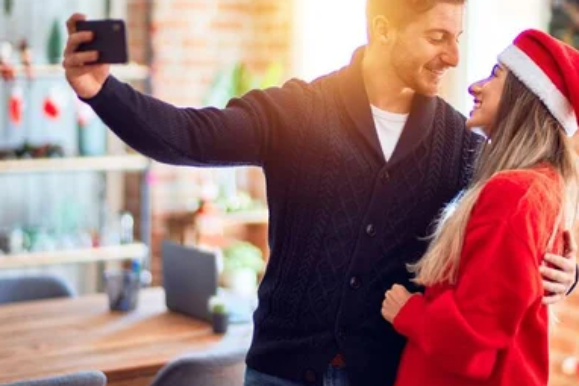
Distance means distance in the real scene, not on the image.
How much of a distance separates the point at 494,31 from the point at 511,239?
10.1 feet

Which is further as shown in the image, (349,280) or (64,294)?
(64,294)

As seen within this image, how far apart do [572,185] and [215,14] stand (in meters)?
4.12

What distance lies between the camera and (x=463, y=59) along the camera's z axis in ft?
16.5

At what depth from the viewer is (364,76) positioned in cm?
233

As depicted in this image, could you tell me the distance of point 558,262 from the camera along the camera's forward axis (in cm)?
216

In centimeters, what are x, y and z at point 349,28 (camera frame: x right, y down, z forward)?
(30, -84, 578)

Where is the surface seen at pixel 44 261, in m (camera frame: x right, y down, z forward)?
(-1.11, 0.31, 5.25)

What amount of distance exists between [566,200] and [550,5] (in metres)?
2.31

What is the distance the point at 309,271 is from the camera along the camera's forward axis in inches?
88.7

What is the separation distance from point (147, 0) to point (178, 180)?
954mm

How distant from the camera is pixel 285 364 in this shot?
2253mm

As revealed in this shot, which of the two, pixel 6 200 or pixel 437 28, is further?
pixel 6 200

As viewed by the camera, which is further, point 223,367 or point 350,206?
point 223,367

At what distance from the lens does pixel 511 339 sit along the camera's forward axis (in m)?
2.03

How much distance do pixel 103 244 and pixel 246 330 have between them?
2.10 metres

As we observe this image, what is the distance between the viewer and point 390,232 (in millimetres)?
2254

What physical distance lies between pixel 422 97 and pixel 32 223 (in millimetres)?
3692

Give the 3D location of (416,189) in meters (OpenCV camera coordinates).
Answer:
(0.25, -0.01, 2.28)

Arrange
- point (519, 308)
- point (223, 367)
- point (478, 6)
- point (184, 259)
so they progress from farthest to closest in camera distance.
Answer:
point (478, 6) > point (184, 259) > point (223, 367) > point (519, 308)

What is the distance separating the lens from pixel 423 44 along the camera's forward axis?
2216 mm

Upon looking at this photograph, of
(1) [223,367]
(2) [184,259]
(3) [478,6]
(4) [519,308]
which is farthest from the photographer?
(3) [478,6]

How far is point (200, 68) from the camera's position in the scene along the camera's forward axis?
599 cm
